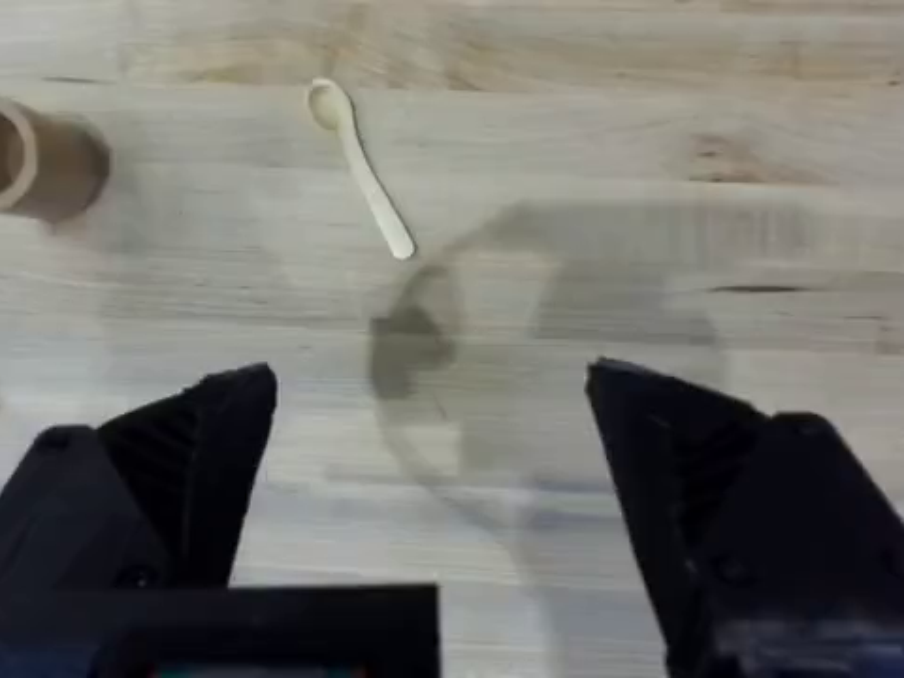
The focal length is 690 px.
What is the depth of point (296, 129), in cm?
39.0
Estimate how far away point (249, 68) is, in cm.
38.8
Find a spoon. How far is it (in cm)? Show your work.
Location: (328, 102)
Edge pixels: (316, 79), (406, 259)
Apparent size = √((406 − 316)² + (259 − 79)²) = 201 px
Real size ≈ 11.3 cm
Depth = focal length × real size ÷ apparent size = 690 × 11.3 ÷ 201 = 38.8 cm
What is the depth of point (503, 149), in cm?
38.6
